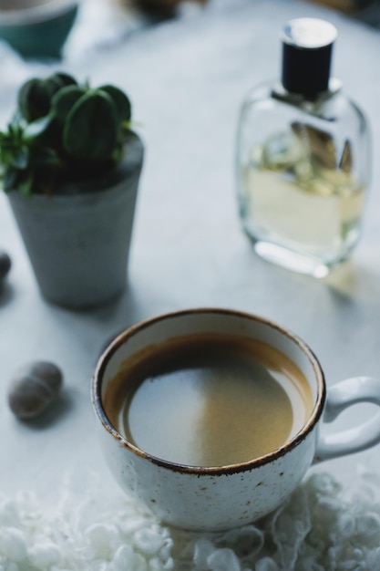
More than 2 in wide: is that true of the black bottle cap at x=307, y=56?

No.

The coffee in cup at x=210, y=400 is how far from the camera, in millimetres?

476 mm.

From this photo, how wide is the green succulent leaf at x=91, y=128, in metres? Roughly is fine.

0.02 m.

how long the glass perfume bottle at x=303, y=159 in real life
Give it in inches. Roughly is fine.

5 in.

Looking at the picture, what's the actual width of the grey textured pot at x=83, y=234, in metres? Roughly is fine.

0.08 m.

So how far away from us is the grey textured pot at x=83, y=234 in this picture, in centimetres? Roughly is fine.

55 cm.

